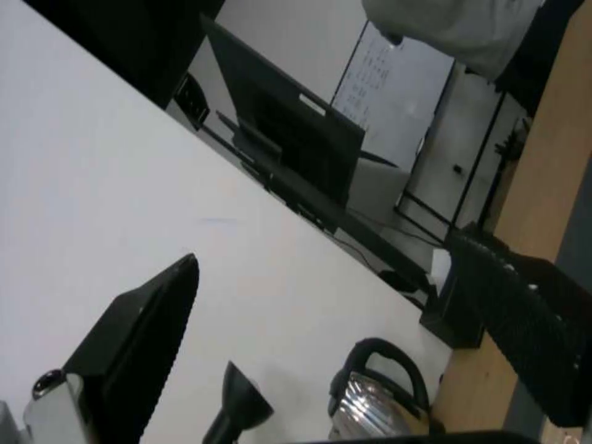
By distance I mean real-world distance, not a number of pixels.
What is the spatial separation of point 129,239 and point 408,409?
30.71 inches

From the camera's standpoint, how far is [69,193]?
2.816 feet

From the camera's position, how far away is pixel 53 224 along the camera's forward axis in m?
0.846

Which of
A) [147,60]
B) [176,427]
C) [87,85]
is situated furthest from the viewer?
[147,60]

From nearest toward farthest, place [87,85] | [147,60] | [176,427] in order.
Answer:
[176,427]
[87,85]
[147,60]

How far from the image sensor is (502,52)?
1101mm

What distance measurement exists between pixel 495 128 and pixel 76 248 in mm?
3358

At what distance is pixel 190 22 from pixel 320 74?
138.6 centimetres

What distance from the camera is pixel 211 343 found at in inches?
30.55

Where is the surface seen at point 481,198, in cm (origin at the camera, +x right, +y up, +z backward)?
(176.4, 18.6, -279.2)

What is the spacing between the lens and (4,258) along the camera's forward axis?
833 mm

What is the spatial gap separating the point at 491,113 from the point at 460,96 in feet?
1.040

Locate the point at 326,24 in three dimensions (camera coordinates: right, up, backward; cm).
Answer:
(32.3, 154.4, -305.8)

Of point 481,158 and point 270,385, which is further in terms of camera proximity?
point 481,158

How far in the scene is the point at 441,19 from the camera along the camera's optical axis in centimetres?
114.0

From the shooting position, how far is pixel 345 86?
2737 millimetres

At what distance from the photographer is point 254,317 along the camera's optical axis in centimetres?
78.1

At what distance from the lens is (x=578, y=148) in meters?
0.588

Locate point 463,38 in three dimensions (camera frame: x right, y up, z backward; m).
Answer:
(0.649, 0.538, -1.137)

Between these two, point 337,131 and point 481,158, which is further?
point 481,158

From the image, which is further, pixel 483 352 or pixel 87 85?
pixel 87 85

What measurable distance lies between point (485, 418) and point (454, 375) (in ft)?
0.516

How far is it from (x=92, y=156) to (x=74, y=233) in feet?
0.574
